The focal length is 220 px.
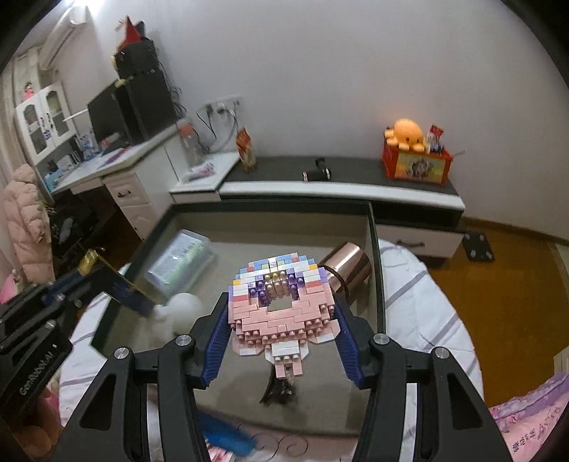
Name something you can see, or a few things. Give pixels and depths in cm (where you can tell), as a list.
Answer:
- rose-gold cup (346,266): 20.0 cm
- striped white sheet (427,301): 19.7 cm
- pink brick-built ring model (280,309)
- tray (376,249): 19.4 cm

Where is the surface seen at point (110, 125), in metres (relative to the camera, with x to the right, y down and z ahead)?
(-1.155, -0.808, 0.991)

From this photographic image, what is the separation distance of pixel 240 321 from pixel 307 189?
34.44 inches

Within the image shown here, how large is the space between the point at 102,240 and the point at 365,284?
229.7 centimetres

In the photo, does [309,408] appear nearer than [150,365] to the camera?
No

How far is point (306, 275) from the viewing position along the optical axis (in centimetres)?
10.7

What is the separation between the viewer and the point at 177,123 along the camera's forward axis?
3.387 feet

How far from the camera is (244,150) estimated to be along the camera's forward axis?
103.0 cm

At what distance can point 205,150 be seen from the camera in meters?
1.238

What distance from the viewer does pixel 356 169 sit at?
0.995m

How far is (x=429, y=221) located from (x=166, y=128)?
1441 millimetres

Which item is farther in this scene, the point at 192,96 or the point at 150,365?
the point at 192,96

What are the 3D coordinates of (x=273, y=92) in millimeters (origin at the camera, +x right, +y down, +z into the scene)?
(-36, -771, 927)

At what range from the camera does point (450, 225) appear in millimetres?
816

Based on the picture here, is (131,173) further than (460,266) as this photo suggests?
No

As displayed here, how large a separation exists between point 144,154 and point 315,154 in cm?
90.6

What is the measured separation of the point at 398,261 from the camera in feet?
0.797

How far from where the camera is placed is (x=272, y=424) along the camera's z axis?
0.142 metres
